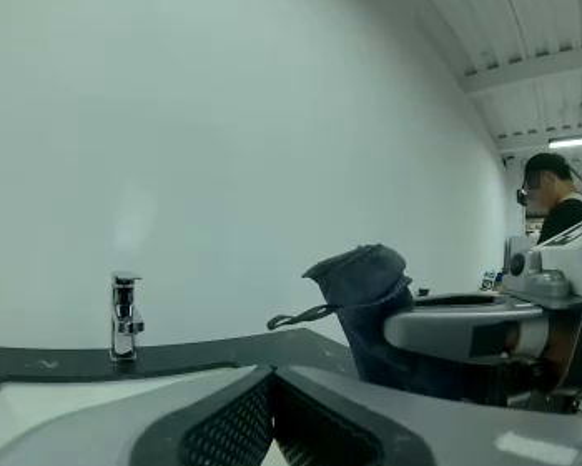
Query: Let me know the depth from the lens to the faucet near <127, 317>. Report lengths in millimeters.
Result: 382 millimeters
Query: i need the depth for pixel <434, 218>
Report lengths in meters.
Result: 1.351 meters
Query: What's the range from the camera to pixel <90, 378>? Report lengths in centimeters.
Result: 29.8 centimeters
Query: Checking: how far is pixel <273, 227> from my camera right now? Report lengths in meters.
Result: 0.670 meters
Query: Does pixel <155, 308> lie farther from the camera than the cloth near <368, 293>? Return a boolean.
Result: true
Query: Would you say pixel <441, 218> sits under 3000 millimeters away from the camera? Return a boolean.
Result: true
